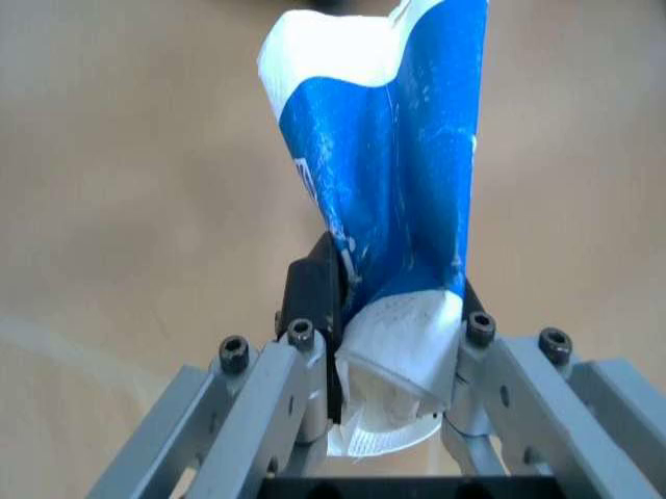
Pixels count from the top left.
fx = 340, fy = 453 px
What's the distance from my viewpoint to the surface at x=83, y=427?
The surface at x=83, y=427 has a depth from the camera of 0.223m.
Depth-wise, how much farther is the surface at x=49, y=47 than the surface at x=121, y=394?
From the camera, the surface at x=49, y=47 is more distant than the surface at x=121, y=394 by 0.123m.
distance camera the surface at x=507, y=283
The surface at x=507, y=283 is at a depth of 0.297m.
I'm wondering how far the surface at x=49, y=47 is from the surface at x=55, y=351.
The distance from the surface at x=55, y=351 to the surface at x=49, y=47 is 0.268m.
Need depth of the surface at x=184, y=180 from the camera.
Measured from the camera, the surface at x=184, y=180 is 0.306m away.
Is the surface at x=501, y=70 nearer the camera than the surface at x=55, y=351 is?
nope
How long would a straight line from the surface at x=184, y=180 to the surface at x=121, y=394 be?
Measured point to point, the surface at x=184, y=180 and the surface at x=121, y=394 are 0.144m apart.
